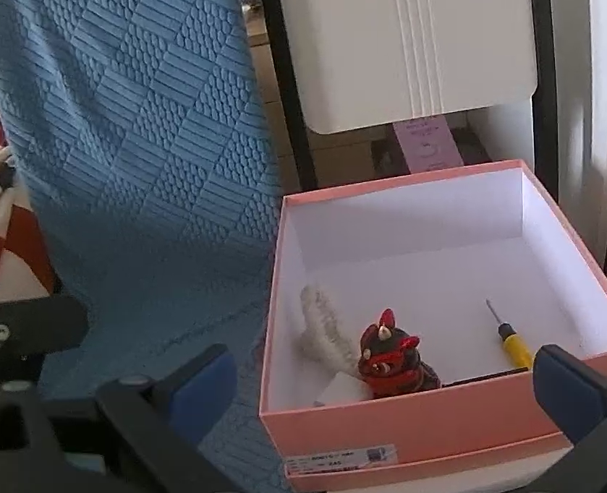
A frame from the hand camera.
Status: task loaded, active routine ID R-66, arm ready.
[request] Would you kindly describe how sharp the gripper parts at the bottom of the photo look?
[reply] The gripper parts at the bottom look rather blurry and out of focus.
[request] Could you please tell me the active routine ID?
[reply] It's R-66.
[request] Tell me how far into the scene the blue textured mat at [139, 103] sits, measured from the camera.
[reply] 623 millimeters
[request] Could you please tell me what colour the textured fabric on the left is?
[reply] It's blue.
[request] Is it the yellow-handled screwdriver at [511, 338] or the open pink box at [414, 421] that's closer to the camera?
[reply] the open pink box
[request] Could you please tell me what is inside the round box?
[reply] The box is actually square-cornered rather than round, and it holds a few small items, including a screwdriver.
